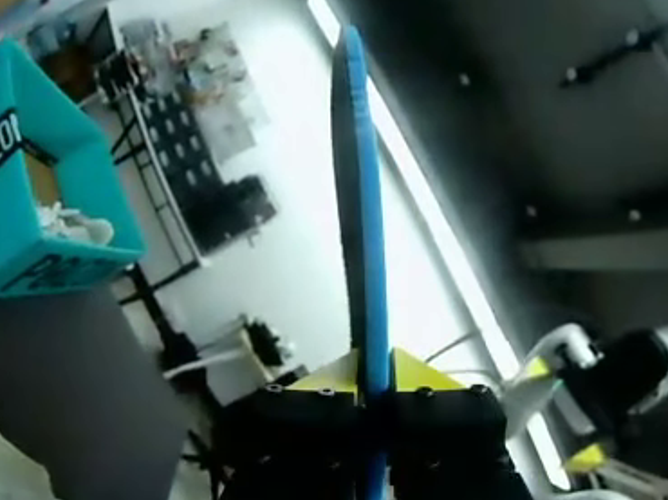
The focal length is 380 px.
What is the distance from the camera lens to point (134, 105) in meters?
2.411

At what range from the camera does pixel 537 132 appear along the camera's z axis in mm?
2491

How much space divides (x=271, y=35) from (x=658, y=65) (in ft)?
10.691

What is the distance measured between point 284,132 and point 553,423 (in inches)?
153.22

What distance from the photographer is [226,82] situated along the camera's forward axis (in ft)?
10.230

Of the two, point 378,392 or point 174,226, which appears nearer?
point 378,392

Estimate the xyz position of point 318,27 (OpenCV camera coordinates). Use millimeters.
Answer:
(-206, -2200, 3355)

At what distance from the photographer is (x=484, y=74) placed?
8.736ft

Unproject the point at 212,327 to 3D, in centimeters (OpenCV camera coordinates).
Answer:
(-100.9, 65.0, 300.2)

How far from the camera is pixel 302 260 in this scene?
3.180 metres

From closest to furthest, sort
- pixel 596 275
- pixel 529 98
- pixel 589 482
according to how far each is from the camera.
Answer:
pixel 529 98
pixel 596 275
pixel 589 482

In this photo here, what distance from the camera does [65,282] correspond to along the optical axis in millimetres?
500

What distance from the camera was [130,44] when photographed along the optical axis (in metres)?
2.767

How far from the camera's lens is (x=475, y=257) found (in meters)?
3.004

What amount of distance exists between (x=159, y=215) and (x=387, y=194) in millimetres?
1995

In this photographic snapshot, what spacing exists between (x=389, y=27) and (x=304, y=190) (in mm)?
1671

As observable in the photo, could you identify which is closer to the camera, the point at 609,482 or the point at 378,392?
the point at 378,392
